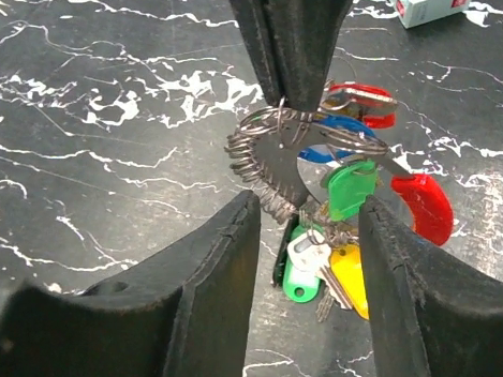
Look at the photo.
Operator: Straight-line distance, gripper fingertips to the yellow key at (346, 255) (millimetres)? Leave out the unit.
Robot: 140
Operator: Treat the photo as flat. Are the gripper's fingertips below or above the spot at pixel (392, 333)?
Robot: above
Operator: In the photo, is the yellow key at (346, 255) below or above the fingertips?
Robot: below
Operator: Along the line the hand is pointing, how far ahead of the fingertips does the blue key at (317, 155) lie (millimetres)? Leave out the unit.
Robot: 23
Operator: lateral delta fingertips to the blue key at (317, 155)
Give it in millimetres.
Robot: right: 4
